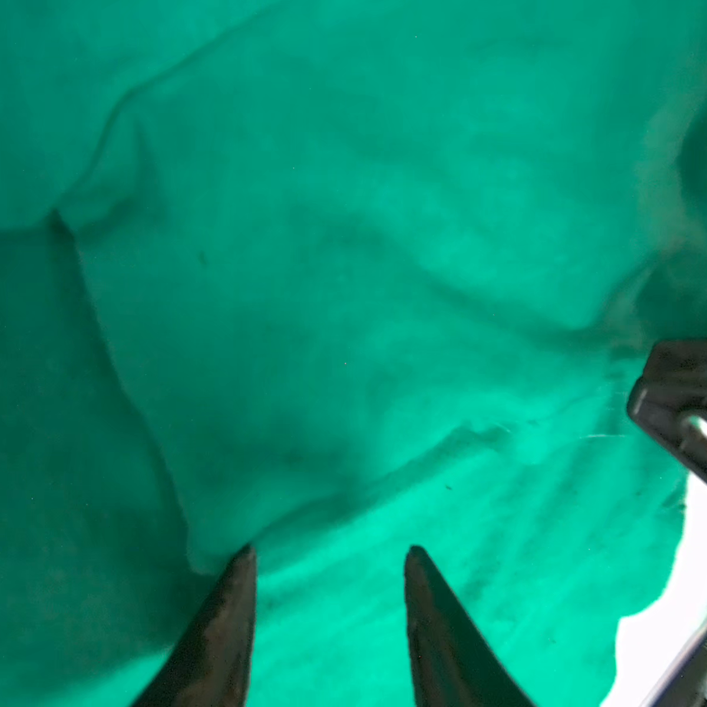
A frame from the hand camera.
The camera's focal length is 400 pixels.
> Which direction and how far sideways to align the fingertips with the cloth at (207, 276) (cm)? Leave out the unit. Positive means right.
-2.2
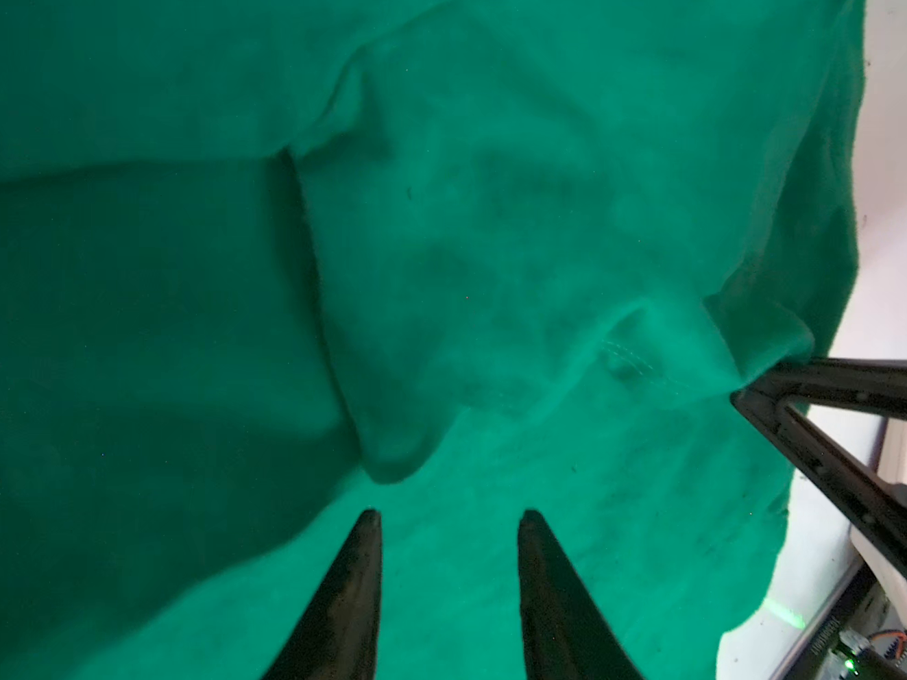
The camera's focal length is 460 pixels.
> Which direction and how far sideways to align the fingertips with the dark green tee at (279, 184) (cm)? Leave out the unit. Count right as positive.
-3.0
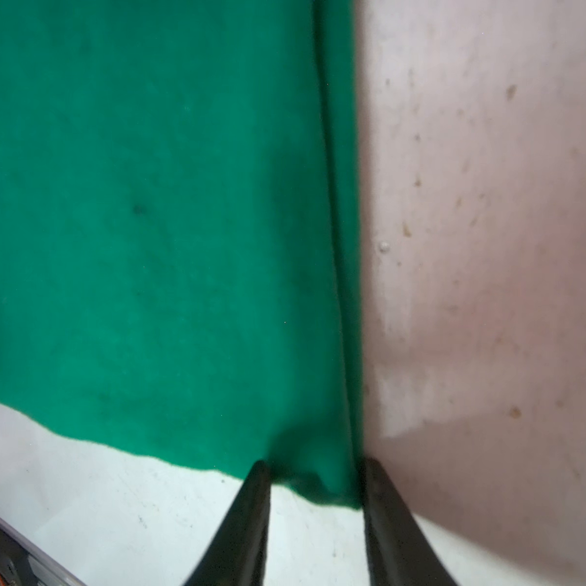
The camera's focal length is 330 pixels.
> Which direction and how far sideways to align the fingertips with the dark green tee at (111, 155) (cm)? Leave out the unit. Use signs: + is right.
-5.2
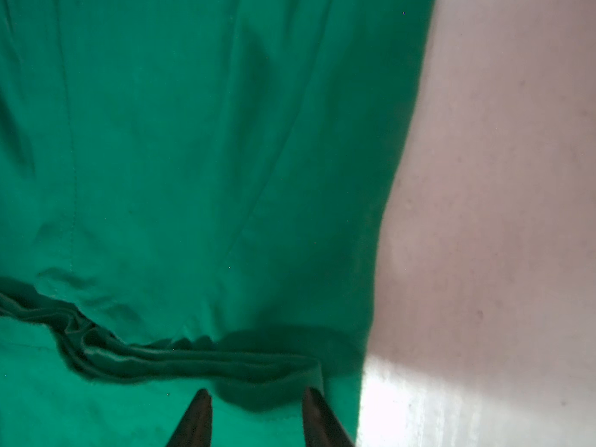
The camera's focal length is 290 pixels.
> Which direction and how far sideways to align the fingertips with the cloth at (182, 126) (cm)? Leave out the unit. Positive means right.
-2.7
